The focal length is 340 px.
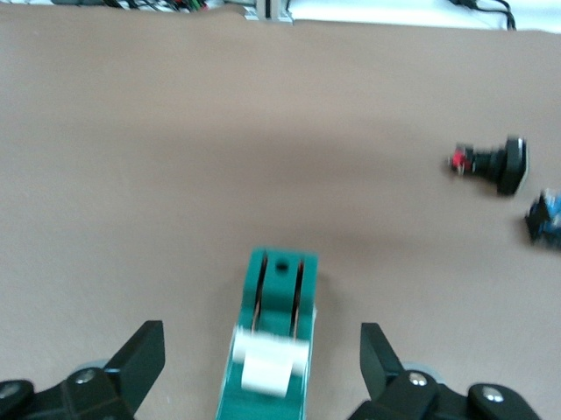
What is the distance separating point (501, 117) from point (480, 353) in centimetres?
31.1

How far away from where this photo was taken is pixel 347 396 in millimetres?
198

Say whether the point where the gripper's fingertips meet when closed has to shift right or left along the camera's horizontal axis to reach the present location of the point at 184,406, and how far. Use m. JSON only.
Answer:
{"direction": "left", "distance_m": 0.046}

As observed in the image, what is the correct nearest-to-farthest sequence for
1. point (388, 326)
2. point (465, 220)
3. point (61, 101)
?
1. point (388, 326)
2. point (465, 220)
3. point (61, 101)

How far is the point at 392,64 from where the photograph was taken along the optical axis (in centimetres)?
49.1

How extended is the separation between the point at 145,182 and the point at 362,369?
0.252 m

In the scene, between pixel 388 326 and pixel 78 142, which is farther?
pixel 78 142

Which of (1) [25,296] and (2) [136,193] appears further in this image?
(2) [136,193]

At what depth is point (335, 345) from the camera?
8.60 inches

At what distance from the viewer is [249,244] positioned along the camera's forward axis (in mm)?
270

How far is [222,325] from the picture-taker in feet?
0.740

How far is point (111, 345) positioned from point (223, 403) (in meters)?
0.093

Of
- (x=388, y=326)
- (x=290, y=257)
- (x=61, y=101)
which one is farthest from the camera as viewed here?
(x=61, y=101)

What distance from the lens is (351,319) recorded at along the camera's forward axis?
230mm

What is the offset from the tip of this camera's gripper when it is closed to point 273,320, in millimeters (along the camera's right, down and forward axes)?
(5, -1, 29)

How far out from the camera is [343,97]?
42.6 centimetres

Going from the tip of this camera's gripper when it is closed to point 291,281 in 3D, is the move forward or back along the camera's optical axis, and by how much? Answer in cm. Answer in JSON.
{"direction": "forward", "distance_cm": 3.2}

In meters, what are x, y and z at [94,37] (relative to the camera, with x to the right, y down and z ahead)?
(-0.297, -0.278, 0.529)

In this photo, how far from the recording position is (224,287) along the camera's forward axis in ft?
0.802

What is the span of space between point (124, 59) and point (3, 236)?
31.8 cm

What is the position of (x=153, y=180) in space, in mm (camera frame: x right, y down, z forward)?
(-121, -31, 316)

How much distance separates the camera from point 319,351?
8.49 inches

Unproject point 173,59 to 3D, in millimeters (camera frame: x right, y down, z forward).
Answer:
(-157, -221, 484)

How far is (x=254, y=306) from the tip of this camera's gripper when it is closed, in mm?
34

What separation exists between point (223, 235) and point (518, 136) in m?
0.347

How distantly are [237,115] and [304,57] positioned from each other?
0.592 feet

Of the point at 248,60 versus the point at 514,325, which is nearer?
the point at 514,325
